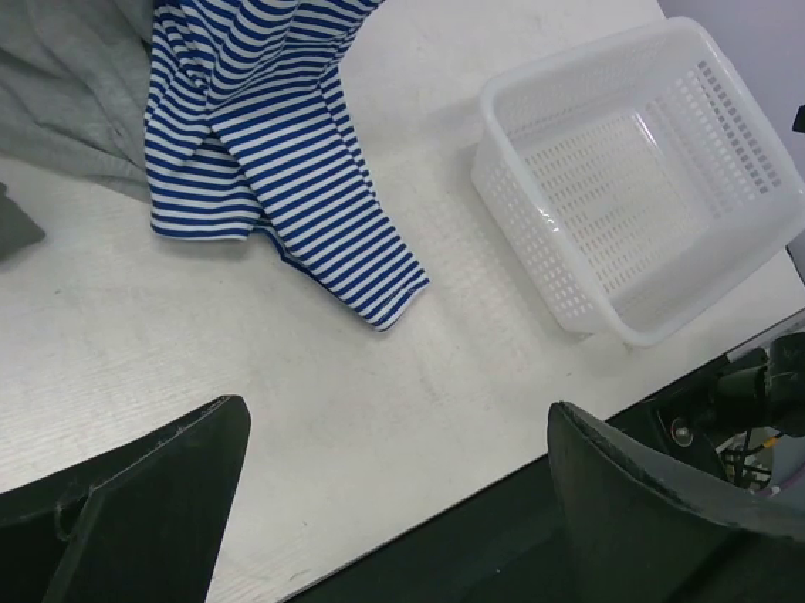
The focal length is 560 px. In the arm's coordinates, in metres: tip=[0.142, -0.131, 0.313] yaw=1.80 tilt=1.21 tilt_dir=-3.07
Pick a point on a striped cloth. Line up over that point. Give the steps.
Striped cloth: pixel (252, 141)
Going straight down, the gripper lands at: (256, 475)
Gap right in the image ≈ -0.033 m
Gap up in the image ≈ 0.233 m
Image right, in the arm's axes = (cos(yaw), sin(yaw)) = (cos(1.80), sin(1.80)) = (-0.227, 0.974)
Image up, in the arm's axes = (-sin(yaw), cos(yaw)) = (-0.974, -0.227)
Move = gap right × image right + gap up × image up = -0.033 × (-0.227, 0.974) + 0.233 × (-0.974, -0.227) = (-0.219, -0.085) m
Target = tip + move = (0.142, -0.131) + (-0.219, -0.085) = (-0.077, -0.216) m
Distance to move = √((-0.219)² + (-0.085)²) = 0.235 m
Lined up before the move (within 0.02 m)? 0.235 ≥ 0.02, so no
